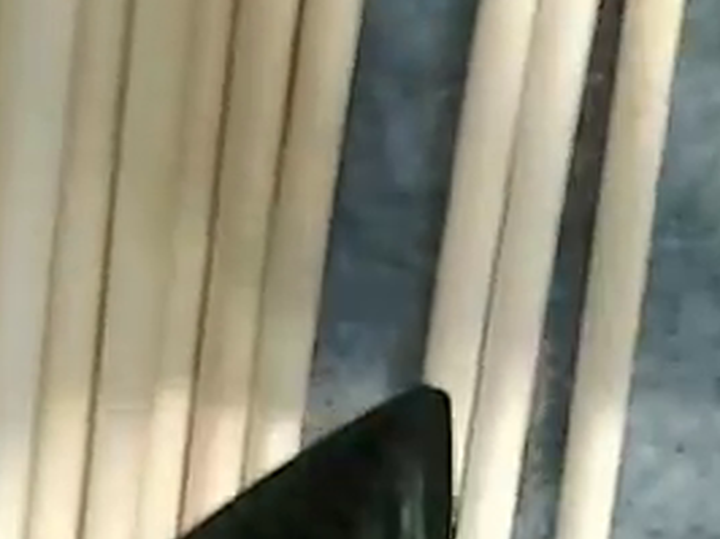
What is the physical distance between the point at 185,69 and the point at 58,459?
0.04 meters

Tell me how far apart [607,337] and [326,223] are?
31 mm

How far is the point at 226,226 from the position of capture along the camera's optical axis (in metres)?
0.13

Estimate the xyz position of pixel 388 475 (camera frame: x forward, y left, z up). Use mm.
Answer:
(109, -3, -18)

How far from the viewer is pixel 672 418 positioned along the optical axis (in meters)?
0.13

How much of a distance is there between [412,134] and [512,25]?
1.5 centimetres

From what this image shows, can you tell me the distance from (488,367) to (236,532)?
0.115 feet

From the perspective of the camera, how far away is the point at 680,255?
0.12 m

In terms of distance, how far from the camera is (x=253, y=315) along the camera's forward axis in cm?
13.0

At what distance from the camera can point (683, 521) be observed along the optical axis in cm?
13.0

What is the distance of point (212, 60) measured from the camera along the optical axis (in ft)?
0.40

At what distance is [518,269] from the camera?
124 millimetres

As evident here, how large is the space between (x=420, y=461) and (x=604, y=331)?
0.085 feet

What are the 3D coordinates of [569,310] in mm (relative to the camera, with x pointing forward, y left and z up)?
(126, -22, -4)

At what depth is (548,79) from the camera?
11.9 centimetres

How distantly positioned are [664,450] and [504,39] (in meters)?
0.05

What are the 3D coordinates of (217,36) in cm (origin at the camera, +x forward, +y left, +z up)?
(12.2, 1.4, 2.3)

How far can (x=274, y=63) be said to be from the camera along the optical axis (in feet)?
0.40
